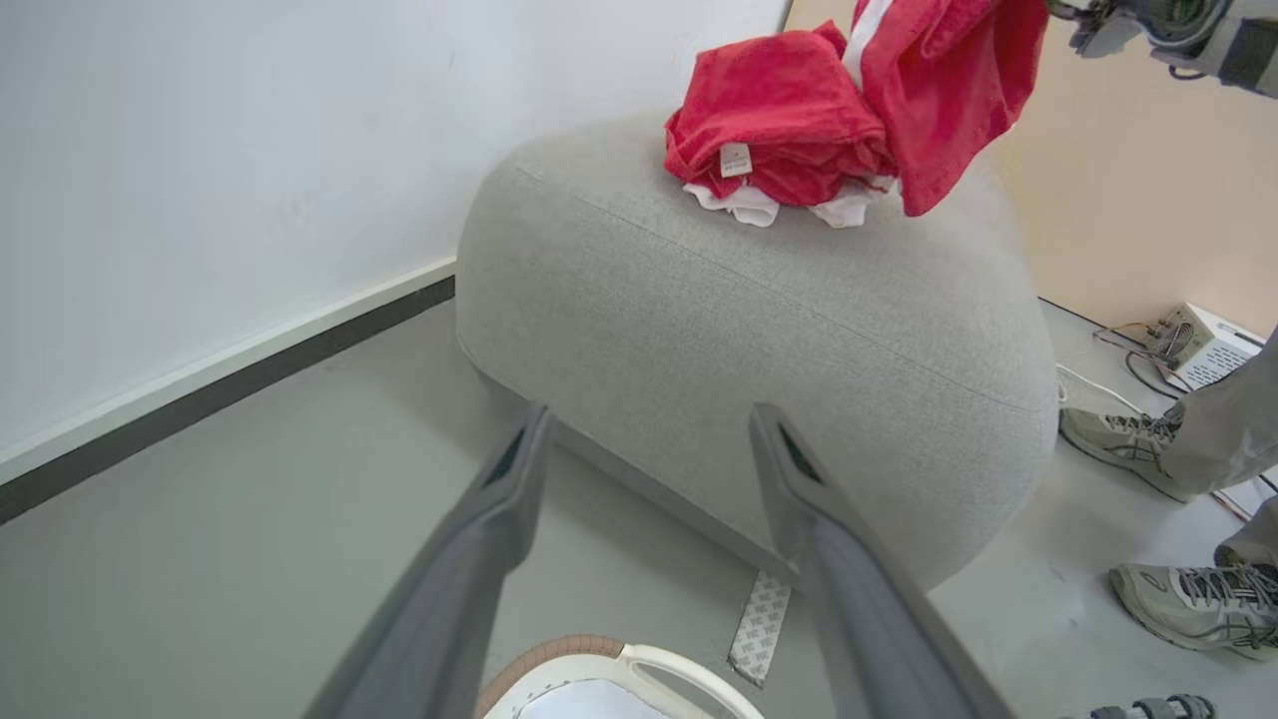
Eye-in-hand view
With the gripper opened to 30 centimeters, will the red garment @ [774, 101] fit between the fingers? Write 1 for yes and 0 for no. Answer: 1
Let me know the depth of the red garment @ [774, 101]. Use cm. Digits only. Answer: 37.2
